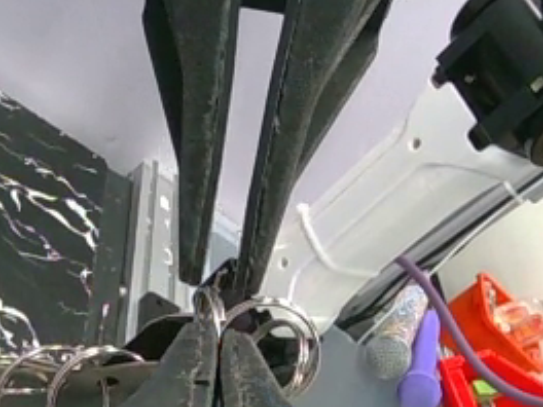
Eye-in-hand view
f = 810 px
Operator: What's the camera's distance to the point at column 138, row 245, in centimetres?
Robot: 74.3 centimetres
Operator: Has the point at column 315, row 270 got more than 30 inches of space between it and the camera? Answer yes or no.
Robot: No
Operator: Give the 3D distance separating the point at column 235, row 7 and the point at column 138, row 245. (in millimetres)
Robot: 609 millimetres
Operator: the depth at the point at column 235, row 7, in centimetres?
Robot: 15.0 centimetres
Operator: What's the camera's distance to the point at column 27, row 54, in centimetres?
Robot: 74.4 centimetres
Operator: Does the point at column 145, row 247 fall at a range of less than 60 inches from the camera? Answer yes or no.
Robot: Yes
